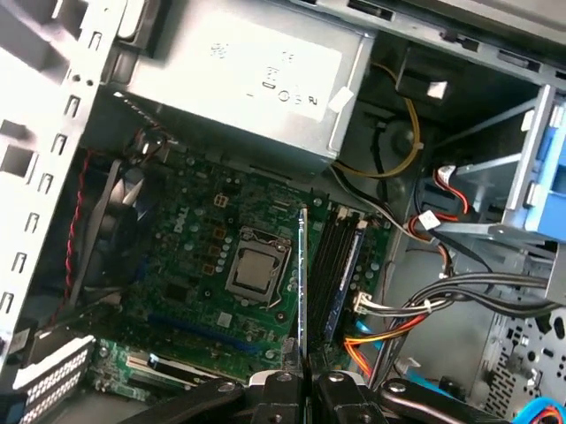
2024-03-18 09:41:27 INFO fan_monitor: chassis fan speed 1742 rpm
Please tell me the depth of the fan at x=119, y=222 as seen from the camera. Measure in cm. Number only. 23.3
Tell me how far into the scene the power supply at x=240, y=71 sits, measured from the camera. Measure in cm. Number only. 20.6
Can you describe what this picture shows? A gripper holds a thin part over the inside of a desktop computer, where a green motherboard, a fan, a metal power supply and bundles of cables can be seen.
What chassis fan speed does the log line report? The log line reports a chassis fan speed of 1742 rpm.
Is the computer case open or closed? Open
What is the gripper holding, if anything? A thin, flat stick-like part, seen edge-on
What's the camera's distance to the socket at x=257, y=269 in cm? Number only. 34.1
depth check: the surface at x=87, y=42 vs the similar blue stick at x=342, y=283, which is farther similar blue stick at x=342, y=283
